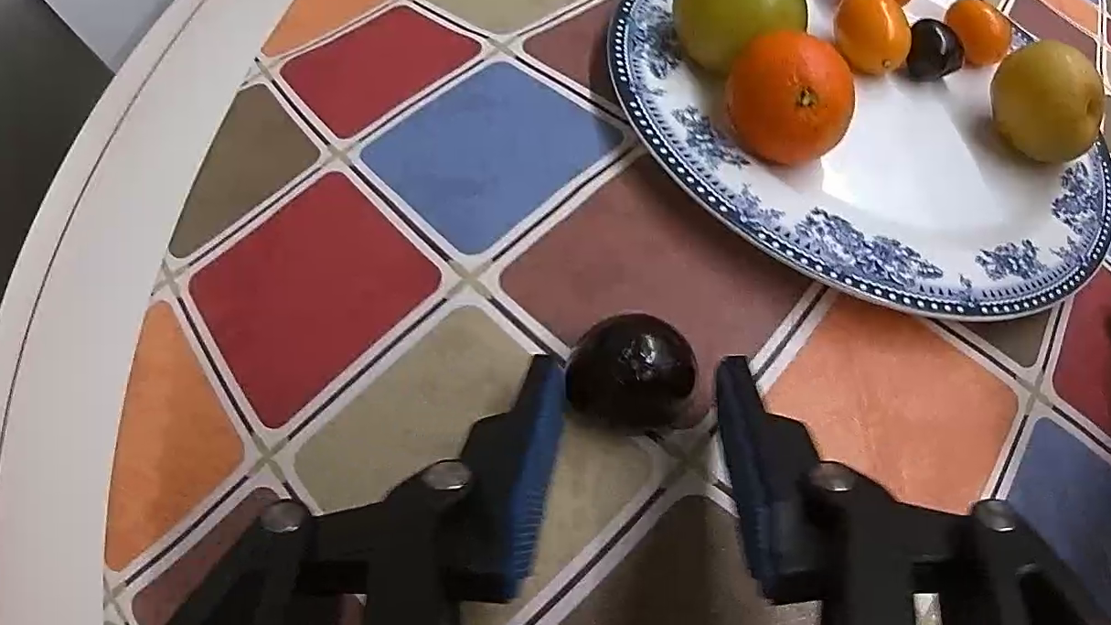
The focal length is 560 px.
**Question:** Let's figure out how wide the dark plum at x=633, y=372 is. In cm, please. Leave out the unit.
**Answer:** 2.8

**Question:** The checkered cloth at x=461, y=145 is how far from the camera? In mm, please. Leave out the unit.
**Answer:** 178

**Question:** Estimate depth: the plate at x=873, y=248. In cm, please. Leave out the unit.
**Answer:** 14.9

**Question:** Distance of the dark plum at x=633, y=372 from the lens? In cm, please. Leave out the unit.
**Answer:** 11.4

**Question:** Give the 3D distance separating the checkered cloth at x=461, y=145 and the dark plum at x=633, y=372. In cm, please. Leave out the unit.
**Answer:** 10.4

